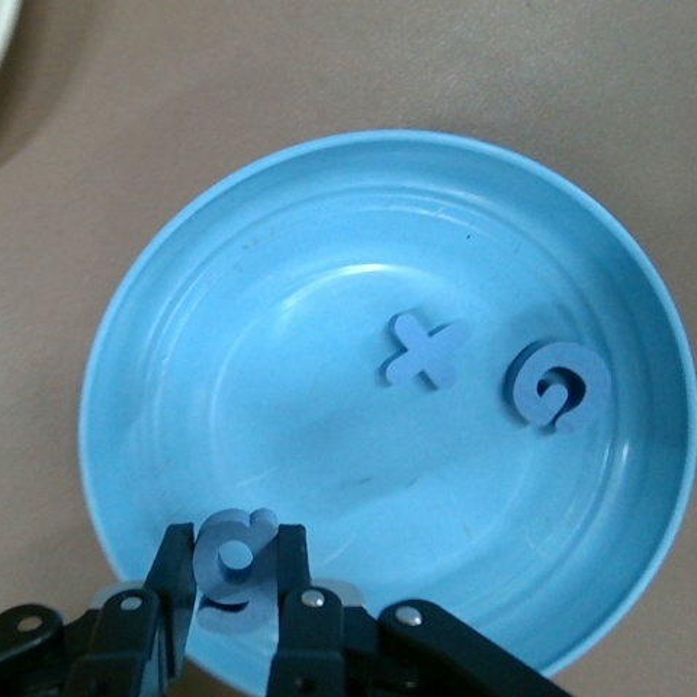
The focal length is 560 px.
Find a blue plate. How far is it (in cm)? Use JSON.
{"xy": [237, 391], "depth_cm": 20.0}
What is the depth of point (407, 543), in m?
0.205
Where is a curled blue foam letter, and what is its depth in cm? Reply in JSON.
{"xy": [556, 381], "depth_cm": 19.2}
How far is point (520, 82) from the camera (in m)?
0.188
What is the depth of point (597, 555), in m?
0.192
